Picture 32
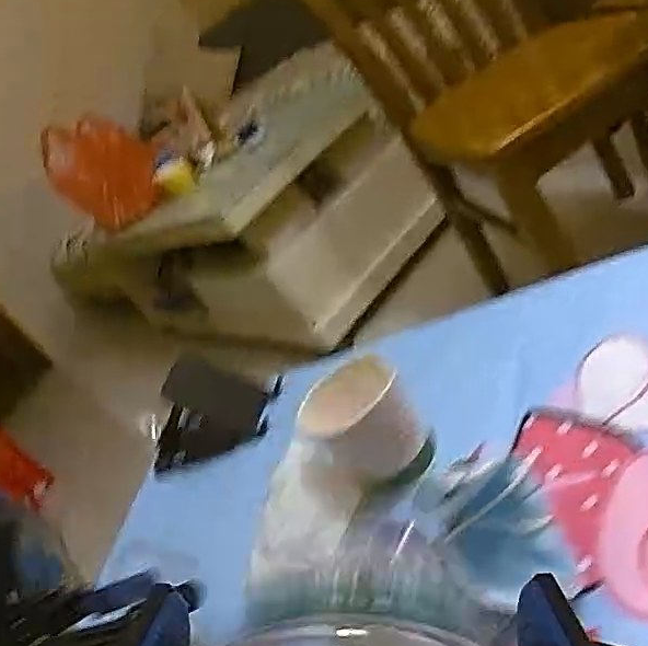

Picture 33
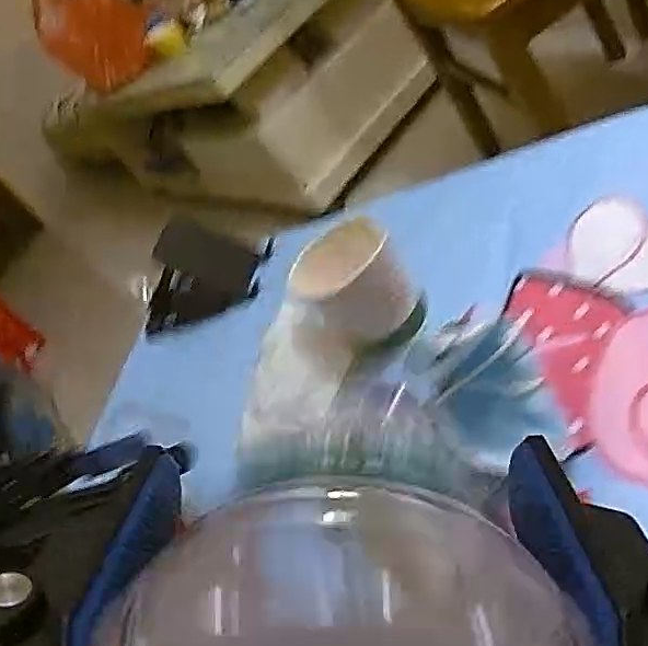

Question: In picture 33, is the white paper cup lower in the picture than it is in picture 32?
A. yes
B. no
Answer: B

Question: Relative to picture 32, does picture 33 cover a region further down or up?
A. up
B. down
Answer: B

